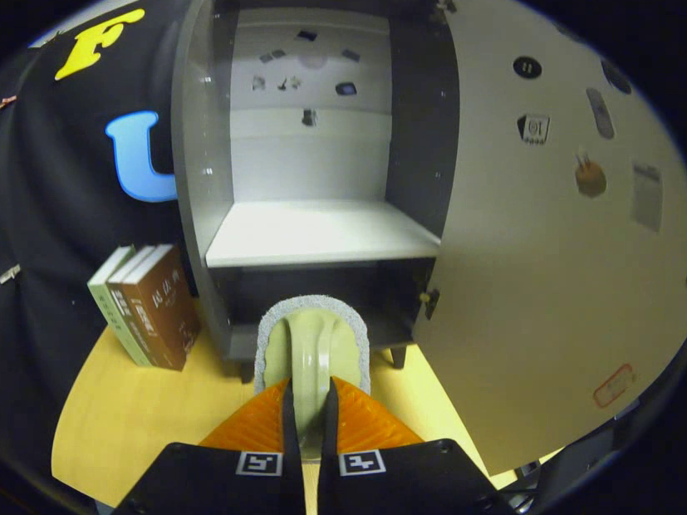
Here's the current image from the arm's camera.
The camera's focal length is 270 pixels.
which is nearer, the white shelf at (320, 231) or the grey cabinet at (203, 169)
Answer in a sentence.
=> The grey cabinet is nearer the lens.
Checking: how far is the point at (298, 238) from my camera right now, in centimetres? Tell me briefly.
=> About 39.4 cm.
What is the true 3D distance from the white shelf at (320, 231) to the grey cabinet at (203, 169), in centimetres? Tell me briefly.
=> 20.9 cm
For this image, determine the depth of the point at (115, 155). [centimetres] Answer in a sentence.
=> It's roughly 48.7 cm from the lens.
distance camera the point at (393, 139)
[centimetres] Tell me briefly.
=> Close to 54.4 cm.
